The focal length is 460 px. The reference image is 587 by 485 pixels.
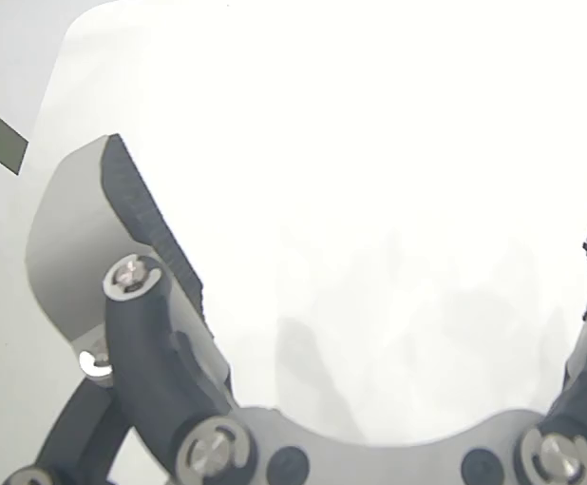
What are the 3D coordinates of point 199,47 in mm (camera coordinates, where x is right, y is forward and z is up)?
(-68, 322, 138)

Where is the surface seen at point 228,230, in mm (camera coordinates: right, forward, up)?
(-34, 259, 7)

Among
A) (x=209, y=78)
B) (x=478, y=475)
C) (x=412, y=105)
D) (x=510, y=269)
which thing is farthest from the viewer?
(x=209, y=78)

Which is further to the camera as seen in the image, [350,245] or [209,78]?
[209,78]

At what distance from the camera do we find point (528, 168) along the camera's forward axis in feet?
0.744

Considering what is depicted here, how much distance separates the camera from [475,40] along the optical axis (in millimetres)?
267

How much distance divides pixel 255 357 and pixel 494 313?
0.370 ft

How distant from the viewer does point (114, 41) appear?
1.133ft

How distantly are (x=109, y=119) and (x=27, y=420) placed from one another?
6.81 inches

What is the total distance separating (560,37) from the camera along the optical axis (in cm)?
25.1

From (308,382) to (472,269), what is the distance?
0.301 ft

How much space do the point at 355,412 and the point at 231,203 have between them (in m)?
0.125

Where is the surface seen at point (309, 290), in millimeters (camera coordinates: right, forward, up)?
(8, 235, -23)

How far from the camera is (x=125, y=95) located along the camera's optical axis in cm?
31.8

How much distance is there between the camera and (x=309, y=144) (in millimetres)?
268

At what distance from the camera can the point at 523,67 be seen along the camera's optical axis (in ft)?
0.821

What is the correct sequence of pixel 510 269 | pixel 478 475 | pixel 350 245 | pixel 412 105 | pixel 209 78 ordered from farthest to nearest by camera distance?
pixel 209 78 → pixel 412 105 → pixel 350 245 → pixel 510 269 → pixel 478 475

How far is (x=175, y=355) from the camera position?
0.079 meters

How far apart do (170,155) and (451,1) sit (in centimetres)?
21.6

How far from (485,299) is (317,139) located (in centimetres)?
13.0

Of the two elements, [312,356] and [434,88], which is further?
[434,88]

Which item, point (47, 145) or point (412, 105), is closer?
point (412, 105)

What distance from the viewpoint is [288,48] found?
302mm
